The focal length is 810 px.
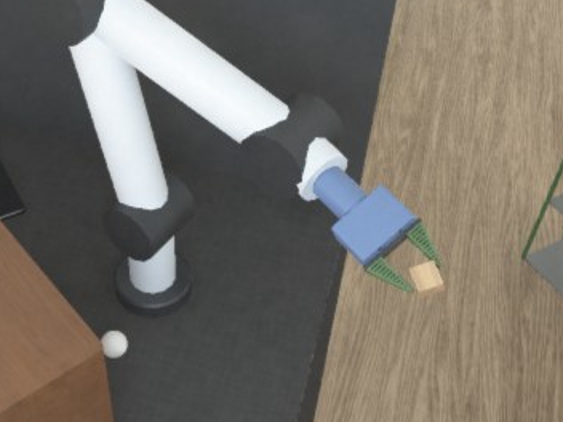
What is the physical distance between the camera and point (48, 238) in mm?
1456

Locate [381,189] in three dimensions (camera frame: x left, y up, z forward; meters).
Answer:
(-0.123, 0.028, 1.034)

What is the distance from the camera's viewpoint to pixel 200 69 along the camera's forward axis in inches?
40.78

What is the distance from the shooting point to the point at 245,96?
1053 mm

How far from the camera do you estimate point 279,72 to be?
1.407m

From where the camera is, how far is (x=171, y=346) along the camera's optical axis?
1321 millimetres

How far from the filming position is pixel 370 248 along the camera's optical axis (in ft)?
3.318

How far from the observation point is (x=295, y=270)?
145.0 centimetres

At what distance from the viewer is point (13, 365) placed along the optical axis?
3.167 feet

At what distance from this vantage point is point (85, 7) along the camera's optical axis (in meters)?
0.976
